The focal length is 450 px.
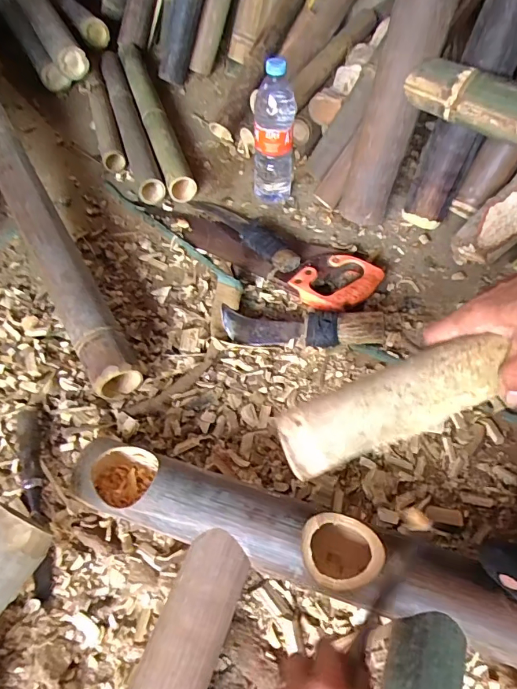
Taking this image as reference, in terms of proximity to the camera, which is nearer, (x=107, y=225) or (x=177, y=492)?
(x=177, y=492)

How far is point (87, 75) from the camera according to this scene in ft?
3.625

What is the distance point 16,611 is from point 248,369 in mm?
383

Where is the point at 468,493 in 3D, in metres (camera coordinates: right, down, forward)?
(0.245, 0.175, 0.523)

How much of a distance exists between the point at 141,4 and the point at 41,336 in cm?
96.0

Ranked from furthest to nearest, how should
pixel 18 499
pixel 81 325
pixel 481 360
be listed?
pixel 81 325, pixel 18 499, pixel 481 360

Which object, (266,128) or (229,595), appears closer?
(229,595)

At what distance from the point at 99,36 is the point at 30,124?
305 millimetres

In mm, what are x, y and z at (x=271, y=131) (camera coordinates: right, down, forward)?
(21, -347, 728)

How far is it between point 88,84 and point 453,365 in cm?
111.5

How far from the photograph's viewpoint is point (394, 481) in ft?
1.755

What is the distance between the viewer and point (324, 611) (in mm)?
463

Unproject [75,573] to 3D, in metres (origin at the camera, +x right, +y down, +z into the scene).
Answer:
(-0.204, 0.256, 0.499)

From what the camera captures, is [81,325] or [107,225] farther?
[107,225]

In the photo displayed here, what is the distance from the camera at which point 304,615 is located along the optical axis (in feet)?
1.521

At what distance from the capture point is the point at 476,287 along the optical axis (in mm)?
695

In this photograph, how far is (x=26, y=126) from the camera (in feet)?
3.465

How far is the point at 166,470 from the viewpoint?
0.483m

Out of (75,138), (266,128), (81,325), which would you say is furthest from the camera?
(75,138)

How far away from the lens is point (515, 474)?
0.533 m

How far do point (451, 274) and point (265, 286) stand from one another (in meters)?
0.299

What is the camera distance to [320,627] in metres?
0.455

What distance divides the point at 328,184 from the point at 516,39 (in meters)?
0.317
